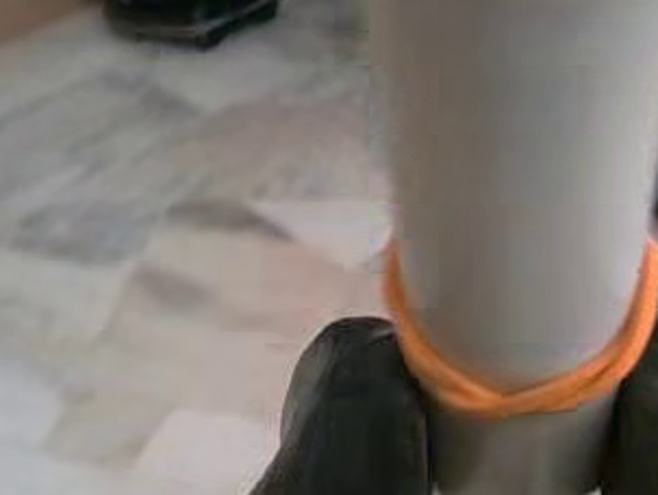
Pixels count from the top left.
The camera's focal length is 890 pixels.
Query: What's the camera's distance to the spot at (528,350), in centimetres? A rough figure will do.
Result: The spot at (528,350) sits about 7 centimetres away.
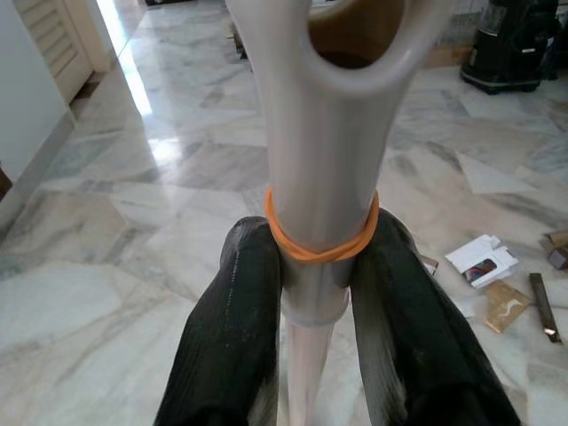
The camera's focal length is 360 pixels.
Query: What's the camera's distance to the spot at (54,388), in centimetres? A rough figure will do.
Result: The spot at (54,388) sits about 83 centimetres away.
